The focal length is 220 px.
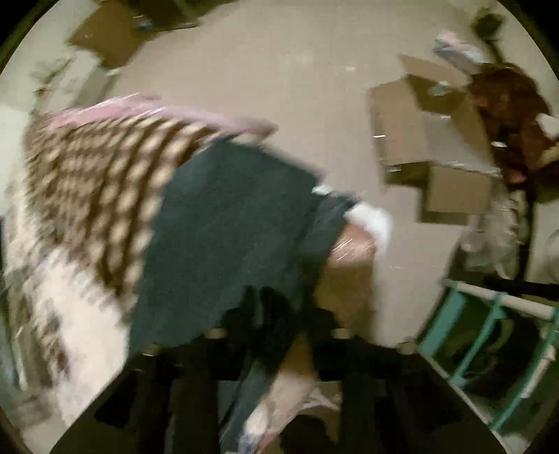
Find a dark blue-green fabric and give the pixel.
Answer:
[224,224]

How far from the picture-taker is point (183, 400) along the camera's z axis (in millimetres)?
39

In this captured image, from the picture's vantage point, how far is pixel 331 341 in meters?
0.065

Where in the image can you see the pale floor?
(280, 70)

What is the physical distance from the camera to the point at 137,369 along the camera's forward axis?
0.155 feet

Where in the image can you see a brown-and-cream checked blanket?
[105, 175]

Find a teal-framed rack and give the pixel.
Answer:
(489, 335)

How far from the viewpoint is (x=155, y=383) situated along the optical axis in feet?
0.142
